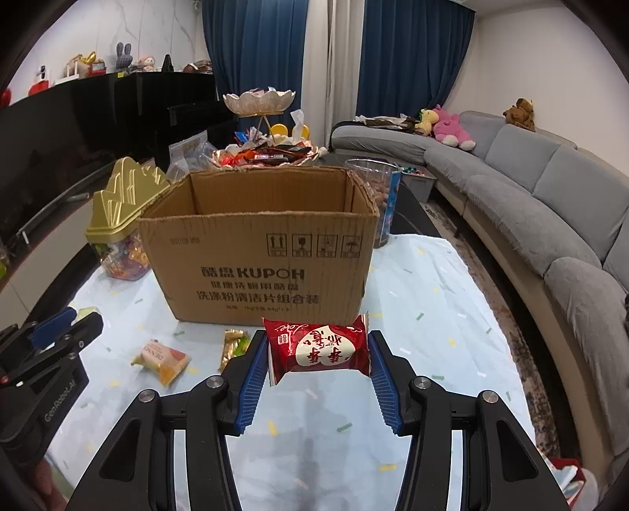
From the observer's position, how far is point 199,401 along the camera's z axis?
63 mm

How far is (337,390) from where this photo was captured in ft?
0.738

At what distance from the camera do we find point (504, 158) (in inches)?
50.91

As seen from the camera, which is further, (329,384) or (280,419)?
(329,384)

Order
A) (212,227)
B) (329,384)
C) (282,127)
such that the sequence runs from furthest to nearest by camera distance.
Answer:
(282,127)
(329,384)
(212,227)

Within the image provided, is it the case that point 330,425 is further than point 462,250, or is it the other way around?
point 462,250

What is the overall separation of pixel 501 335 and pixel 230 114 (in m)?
2.747

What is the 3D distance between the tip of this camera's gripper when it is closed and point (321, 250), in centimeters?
9.7

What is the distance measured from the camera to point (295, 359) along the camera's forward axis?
104mm

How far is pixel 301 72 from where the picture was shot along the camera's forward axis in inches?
71.69

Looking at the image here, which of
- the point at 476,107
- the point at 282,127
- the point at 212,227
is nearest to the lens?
the point at 212,227

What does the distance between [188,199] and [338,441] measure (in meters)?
0.348

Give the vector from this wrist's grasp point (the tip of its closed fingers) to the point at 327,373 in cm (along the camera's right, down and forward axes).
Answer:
(0.9, 7.2, 11.1)

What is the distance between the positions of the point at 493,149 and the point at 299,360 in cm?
221.5

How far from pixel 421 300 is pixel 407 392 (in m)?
0.278

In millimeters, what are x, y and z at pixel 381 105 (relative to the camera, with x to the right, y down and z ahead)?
(674, -1770, 2099)

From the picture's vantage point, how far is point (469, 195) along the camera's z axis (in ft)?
3.403

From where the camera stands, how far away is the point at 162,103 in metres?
1.332

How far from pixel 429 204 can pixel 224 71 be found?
252.3 cm

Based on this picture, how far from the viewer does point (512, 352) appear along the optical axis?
66.5 centimetres

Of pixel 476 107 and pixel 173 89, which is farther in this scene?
pixel 476 107

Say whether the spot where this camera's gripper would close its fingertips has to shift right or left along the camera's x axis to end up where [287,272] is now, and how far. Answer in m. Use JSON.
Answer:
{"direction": "left", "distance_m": 0.030}

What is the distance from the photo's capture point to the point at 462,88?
70.75 inches

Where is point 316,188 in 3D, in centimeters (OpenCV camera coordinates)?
(-0.3, -11.2, 31.7)

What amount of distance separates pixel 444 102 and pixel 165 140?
2.798 metres

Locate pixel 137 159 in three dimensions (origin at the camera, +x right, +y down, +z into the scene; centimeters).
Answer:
(-135.1, -83.0, 128.9)

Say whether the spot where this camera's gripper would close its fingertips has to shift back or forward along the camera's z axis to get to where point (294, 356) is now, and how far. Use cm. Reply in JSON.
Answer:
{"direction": "back", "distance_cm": 2.6}
